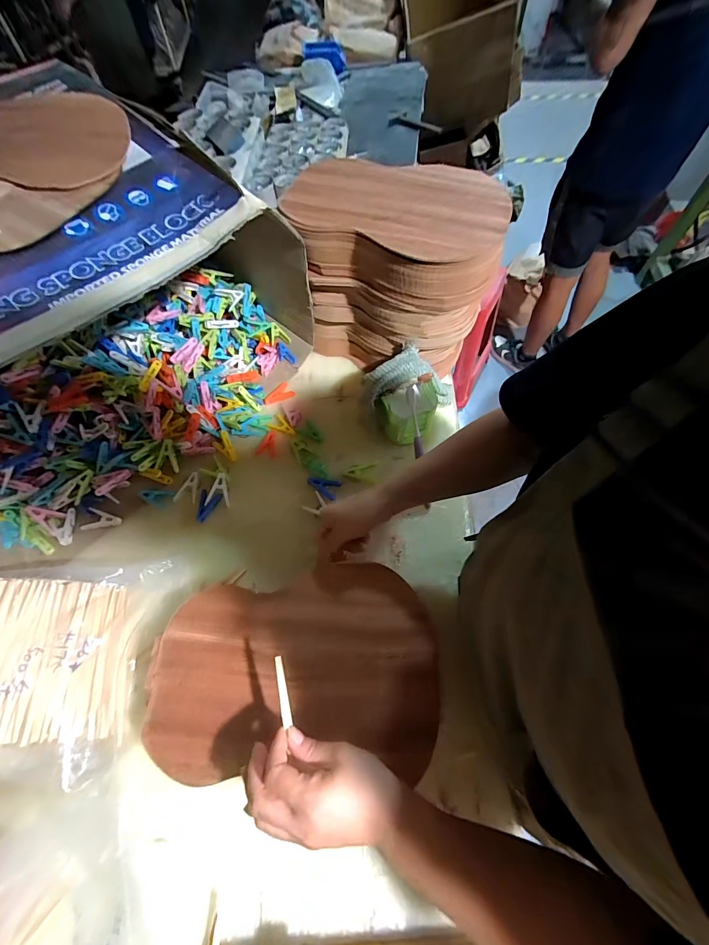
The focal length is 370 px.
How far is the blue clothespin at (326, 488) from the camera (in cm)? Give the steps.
Endpoints: (308, 485), (341, 485)
True size: about 5.3 cm
Size in pixels = 341 - 308 = 33 px
Depth = focal length * true size / size in pixels = 370 * 5.3 / 33 = 59.4 cm
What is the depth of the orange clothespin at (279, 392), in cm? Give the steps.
Endpoints: (265, 404), (288, 385)
True size: about 5.4 cm
Size in pixels = sqrt((288 - 265)^2 + (404 - 385)^2) = 30 px
Depth = focal length * true size / size in pixels = 370 * 5.4 / 30 = 66.6 cm
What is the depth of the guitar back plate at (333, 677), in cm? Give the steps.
Endpoints: (149, 683), (440, 683)
True size: about 33.8 cm
Size in pixels = 440 - 149 = 291 px
Depth = focal length * true size / size in pixels = 370 * 33.8 / 291 = 43.0 cm
